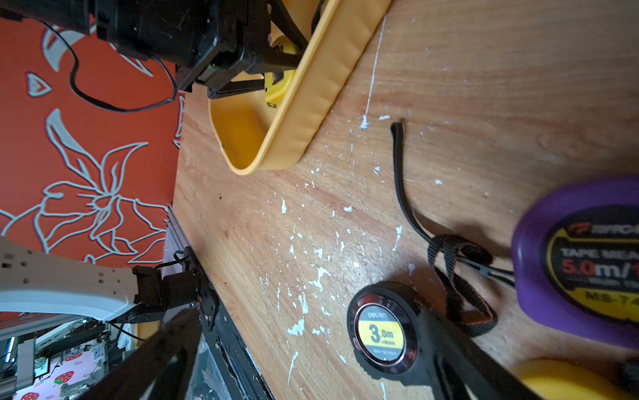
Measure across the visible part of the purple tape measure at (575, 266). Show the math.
Actual span ≈ 6.2 cm
Opposite edges: (575, 184), (575, 334)
Apparent span = 334 − 184 = 150 px
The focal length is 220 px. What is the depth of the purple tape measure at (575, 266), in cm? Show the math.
Depth = focal length × actual span / apparent span = 220 × 6.2 / 150 = 9.1 cm
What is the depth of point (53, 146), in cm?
49.5
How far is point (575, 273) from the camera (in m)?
0.096
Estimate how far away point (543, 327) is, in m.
0.126
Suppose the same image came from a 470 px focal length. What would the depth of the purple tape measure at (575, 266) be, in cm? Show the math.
Depth = focal length × actual span / apparent span = 470 × 6.2 / 150 = 19.4 cm
